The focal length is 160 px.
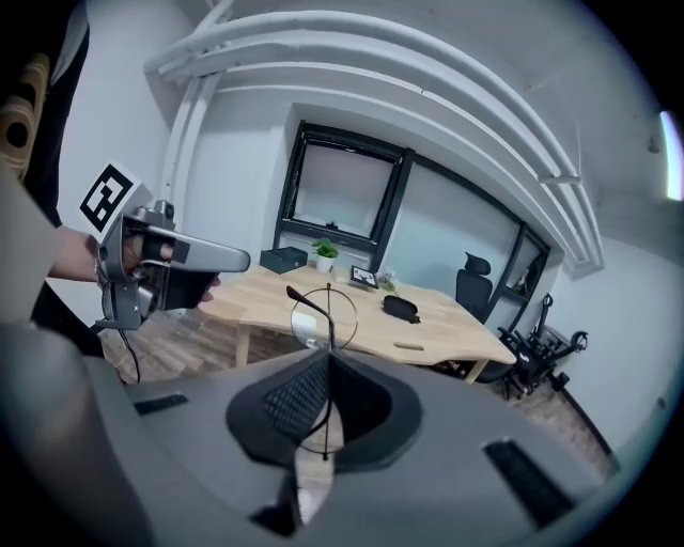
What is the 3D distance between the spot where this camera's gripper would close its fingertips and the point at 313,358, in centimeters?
1.2

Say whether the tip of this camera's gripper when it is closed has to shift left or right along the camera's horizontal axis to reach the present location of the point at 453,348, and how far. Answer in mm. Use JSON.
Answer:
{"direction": "right", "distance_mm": 469}

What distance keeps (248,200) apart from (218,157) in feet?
1.414

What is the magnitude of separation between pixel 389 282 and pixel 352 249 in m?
0.601

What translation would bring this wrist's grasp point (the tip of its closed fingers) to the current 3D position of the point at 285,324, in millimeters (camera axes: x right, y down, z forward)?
(-141, 97, 343)

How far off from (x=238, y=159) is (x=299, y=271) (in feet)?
2.998

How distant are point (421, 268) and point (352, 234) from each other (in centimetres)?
78.7

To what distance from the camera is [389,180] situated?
125.9cm

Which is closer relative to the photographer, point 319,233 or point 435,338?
point 435,338

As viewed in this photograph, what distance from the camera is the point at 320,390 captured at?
9.5cm

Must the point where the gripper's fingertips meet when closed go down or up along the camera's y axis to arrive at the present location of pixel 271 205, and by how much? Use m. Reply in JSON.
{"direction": "up", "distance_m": 0.551}

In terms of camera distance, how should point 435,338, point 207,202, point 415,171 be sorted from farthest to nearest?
point 415,171 > point 207,202 > point 435,338

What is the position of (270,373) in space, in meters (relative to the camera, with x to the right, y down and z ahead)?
(-0.034, 0.052, 0.072)

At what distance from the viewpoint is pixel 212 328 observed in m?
1.083

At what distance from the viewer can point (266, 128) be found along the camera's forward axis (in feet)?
2.667

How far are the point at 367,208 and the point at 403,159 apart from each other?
1.727 ft

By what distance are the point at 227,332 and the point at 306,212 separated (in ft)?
4.097

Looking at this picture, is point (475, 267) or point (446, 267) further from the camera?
point (446, 267)

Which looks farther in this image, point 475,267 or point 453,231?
point 453,231

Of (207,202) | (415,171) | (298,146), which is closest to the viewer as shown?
(207,202)

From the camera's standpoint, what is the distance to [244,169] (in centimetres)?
90.2

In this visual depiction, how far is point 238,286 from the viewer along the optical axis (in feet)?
1.797

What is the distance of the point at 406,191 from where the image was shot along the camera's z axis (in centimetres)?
129.0

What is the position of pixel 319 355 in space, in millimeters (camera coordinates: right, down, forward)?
(-12, 55, 101)

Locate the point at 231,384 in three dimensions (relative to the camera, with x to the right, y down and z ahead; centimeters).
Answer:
(-4.7, 5.0, 5.7)

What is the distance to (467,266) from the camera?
1197 millimetres

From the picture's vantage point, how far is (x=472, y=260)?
1186 mm
